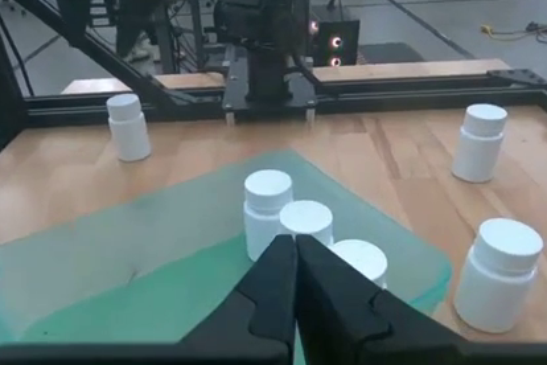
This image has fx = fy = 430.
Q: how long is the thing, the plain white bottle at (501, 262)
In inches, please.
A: 3.0
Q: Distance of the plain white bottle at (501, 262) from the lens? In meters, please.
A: 0.262
